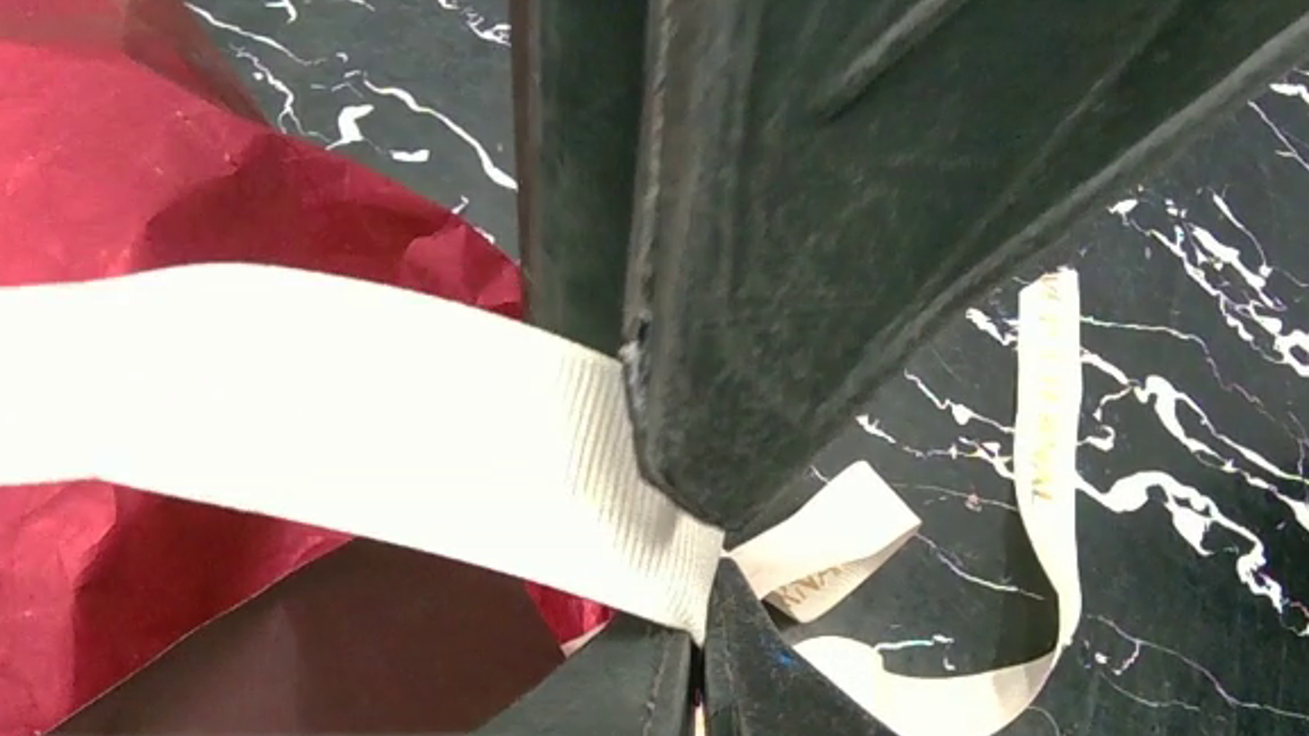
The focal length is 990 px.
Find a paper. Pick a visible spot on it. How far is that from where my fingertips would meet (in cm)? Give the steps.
Where the fingertips would meet: at (696, 576), depth ≈ 14.9 cm
Paper: at (157, 382), depth ≈ 9.2 cm
Ahead = object depth - fingertip depth = 9.2 - 14.9 = -5.7 cm
Right of the fingertips ≈ -5.0 cm
Down from the fingertips ≈ -2.5 cm
Total distance = √(ahead² + right² + down²) = √((-5.7)² + (-5.0)² + (-2.5)²) = 8.0 cm
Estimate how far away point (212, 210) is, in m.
0.185
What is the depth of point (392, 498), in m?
0.096
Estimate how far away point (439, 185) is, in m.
0.308
